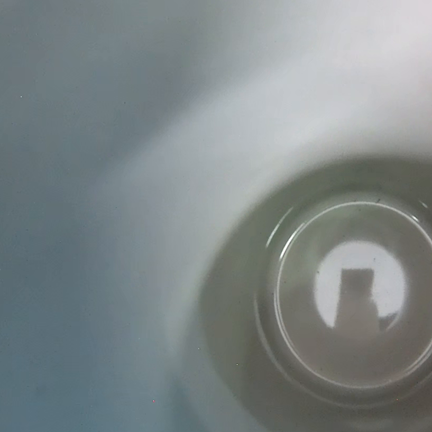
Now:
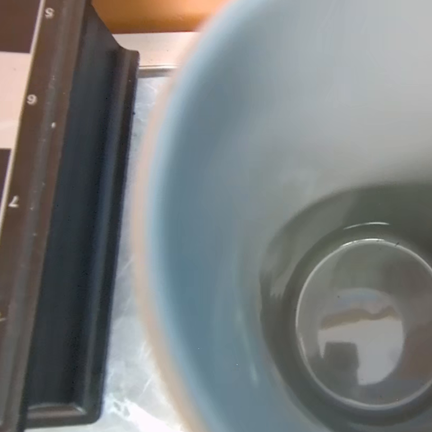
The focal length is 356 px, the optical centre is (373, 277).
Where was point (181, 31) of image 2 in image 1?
out of view
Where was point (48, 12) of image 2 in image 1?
out of view
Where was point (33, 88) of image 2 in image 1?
out of view
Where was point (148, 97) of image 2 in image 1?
out of view
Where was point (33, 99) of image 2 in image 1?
out of view
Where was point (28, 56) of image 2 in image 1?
out of view
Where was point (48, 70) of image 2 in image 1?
out of view
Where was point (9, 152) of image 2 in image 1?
out of view
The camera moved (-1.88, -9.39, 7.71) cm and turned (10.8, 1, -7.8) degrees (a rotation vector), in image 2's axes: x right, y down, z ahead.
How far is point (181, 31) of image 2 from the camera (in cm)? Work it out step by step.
In image 1: out of view, so can't triangulate
Estimated depth ~ 20.0 cm
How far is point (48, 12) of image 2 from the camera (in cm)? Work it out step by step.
In image 1: out of view, so can't triangulate
Estimated depth ~ 13.1 cm
